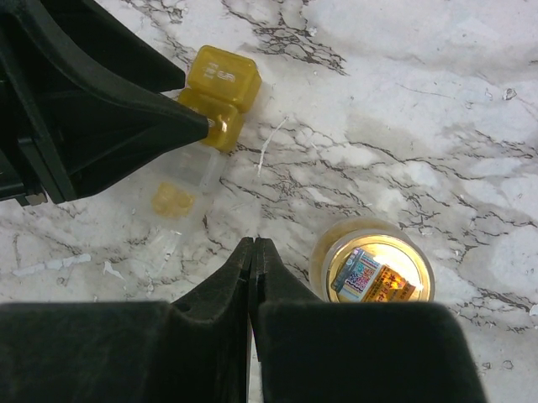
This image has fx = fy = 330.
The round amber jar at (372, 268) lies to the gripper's right.
